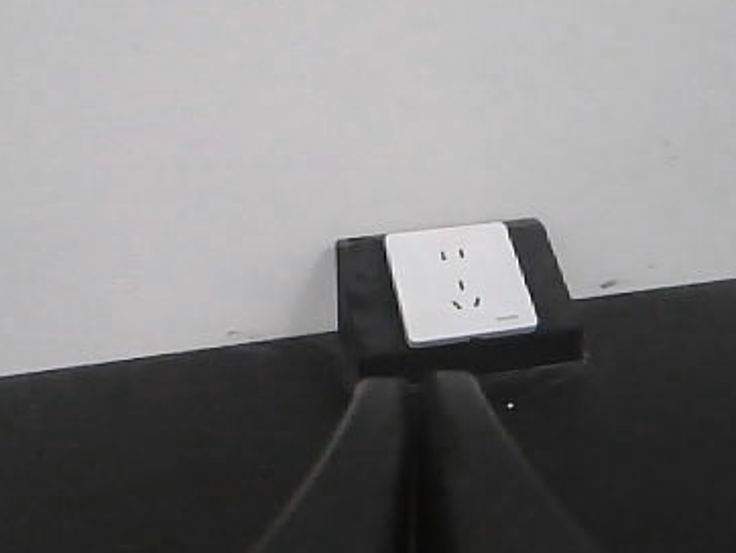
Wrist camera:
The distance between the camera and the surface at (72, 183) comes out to sixty-four centimetres.
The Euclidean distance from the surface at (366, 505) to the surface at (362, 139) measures fifty-eight centimetres.
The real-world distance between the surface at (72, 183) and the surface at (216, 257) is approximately ten centimetres.
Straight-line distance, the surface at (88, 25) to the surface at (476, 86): twenty-five centimetres.
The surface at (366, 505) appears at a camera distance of nine centimetres.
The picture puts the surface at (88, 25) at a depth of sixty centimetres.
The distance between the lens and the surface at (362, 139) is sixty-six centimetres.
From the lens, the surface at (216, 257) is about sixty-eight centimetres away.
